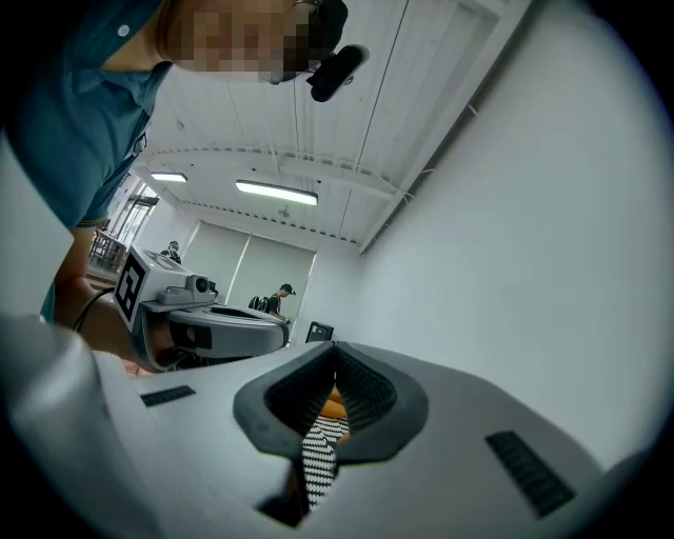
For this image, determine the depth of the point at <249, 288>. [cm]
341.4 cm
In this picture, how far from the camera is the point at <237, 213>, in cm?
350.2 cm
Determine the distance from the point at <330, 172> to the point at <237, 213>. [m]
2.996 m
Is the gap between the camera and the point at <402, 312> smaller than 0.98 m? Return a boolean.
False
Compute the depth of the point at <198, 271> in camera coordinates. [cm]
330.1 cm
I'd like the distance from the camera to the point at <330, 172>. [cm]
179.1 cm
